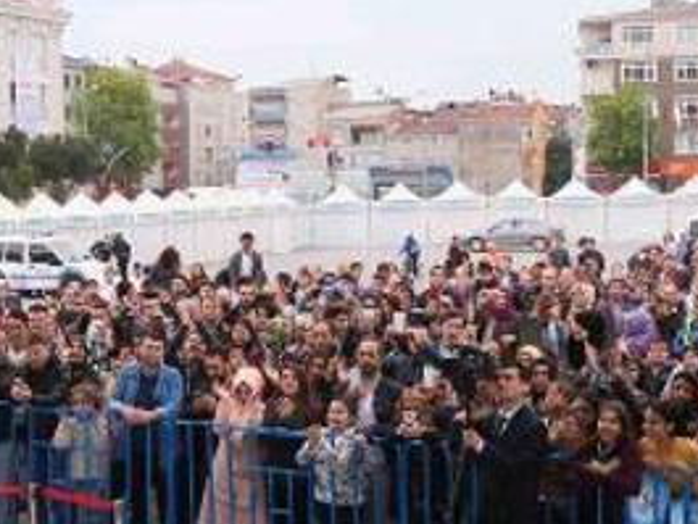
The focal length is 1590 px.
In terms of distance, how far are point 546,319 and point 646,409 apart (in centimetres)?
717

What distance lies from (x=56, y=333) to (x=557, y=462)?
21.5 feet

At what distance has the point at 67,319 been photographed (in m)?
17.1

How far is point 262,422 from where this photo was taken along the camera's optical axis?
10496 millimetres

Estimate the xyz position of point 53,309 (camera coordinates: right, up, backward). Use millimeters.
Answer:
(-3259, -524, -17338)

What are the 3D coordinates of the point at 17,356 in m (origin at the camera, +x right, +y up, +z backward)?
(-2.67, -0.76, -12.58)

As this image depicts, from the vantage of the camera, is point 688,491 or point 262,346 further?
point 262,346

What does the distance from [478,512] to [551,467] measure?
489 millimetres

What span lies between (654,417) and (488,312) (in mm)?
8977

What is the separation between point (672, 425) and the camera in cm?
918

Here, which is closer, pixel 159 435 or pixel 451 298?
pixel 159 435

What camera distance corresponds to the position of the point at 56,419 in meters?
11.3

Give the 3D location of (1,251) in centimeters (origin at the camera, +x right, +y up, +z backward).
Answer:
(-796, 24, -3582)

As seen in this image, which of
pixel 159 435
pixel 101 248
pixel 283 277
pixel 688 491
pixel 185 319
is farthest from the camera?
pixel 101 248

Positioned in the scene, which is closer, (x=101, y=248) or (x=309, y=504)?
(x=309, y=504)

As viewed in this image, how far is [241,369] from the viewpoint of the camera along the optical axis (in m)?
11.0

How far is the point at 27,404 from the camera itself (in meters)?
11.3

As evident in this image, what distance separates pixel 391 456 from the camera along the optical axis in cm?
985

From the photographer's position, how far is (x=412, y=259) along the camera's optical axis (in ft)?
111

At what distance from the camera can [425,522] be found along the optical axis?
9.59 metres

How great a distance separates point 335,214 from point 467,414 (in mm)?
41572

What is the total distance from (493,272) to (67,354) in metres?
10.2

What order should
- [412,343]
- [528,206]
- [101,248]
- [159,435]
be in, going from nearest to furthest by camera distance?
1. [159,435]
2. [412,343]
3. [101,248]
4. [528,206]
